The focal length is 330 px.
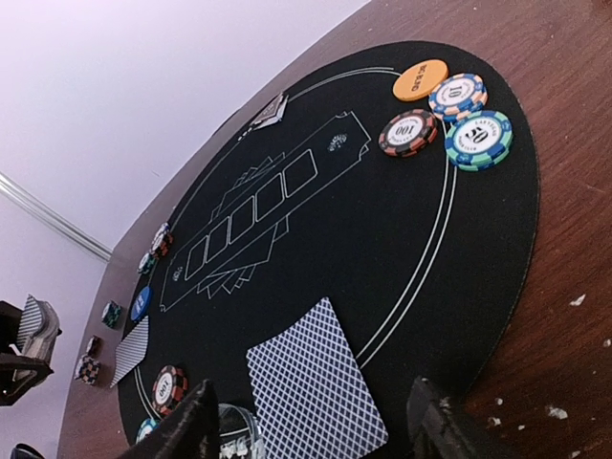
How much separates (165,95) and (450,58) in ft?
1.763

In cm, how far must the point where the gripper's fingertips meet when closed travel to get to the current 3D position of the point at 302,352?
7.0

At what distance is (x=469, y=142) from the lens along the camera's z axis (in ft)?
0.509

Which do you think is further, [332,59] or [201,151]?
[201,151]

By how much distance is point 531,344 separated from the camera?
0.094 meters

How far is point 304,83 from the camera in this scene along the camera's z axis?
406 mm

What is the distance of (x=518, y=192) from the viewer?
0.128m

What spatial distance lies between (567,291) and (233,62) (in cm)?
60.7

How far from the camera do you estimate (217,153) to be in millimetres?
494

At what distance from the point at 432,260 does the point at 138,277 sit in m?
0.448

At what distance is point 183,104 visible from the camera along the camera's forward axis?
22.78 inches

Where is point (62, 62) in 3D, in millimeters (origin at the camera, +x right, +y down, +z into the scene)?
(-500, -331, 462)

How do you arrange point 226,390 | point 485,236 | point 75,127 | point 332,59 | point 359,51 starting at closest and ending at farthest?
1. point 485,236
2. point 226,390
3. point 359,51
4. point 332,59
5. point 75,127

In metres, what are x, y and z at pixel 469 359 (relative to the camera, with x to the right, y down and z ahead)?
(0.060, 0.050, 0.106)

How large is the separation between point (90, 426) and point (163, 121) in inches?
22.02

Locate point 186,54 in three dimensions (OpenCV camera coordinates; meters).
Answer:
(-0.231, -0.321, 0.516)

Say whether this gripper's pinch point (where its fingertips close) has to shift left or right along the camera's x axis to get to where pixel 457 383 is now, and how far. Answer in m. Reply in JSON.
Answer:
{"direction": "right", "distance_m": 0.053}

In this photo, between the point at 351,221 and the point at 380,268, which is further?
the point at 351,221

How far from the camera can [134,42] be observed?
18.87 inches

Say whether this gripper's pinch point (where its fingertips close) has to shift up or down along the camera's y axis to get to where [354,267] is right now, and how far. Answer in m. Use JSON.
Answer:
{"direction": "up", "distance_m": 0.033}

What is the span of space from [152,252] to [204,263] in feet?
0.481

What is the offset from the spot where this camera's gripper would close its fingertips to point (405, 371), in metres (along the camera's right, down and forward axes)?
(0.037, 0.005, 0.028)

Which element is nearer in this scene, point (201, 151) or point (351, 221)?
point (351, 221)

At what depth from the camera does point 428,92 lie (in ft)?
0.691

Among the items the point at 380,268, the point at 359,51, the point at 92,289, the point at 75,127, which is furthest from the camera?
the point at 92,289

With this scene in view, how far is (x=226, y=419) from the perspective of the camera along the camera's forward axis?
162mm

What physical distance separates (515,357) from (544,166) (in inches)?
3.53
